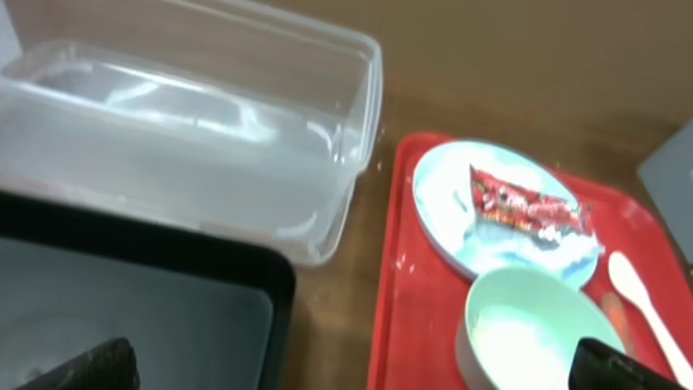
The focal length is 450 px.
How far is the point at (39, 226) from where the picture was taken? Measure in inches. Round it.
12
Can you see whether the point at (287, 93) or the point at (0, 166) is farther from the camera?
point at (287, 93)
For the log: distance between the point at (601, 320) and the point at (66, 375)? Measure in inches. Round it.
13
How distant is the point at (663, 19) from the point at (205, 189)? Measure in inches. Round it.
21
